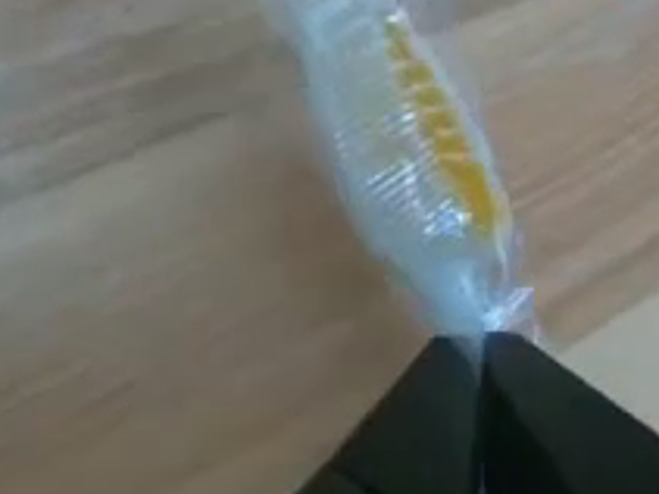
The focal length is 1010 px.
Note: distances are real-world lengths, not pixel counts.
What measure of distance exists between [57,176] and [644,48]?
0.083 metres

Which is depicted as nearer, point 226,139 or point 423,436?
point 423,436

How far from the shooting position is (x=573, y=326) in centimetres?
13.0

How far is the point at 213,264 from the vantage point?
0.381 ft

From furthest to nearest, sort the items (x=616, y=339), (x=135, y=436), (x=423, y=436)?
(x=616, y=339)
(x=135, y=436)
(x=423, y=436)

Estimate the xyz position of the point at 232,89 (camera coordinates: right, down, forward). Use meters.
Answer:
(-0.011, -0.019, 0.120)

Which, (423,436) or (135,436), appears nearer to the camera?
(423,436)

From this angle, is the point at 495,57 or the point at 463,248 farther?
the point at 495,57

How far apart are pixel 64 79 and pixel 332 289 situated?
1.52 inches

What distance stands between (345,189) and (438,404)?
0.132 ft

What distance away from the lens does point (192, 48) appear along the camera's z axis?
0.119 meters

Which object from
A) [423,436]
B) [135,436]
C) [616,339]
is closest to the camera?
[423,436]

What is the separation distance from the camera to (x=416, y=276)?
11.6cm

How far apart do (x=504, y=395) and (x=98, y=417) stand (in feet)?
0.147

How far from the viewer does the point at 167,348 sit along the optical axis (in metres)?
0.113

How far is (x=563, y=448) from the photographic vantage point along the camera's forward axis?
0.077 m

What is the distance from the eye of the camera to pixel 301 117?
0.122 meters

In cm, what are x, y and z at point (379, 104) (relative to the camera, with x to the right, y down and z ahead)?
(0.6, -1.6, 11.6)

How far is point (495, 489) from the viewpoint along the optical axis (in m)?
0.091

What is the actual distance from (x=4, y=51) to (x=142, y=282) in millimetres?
29

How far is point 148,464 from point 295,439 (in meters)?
0.016

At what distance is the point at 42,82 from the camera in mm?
113

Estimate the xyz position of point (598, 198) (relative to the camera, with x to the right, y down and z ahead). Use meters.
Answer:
(0.036, -0.007, 0.135)
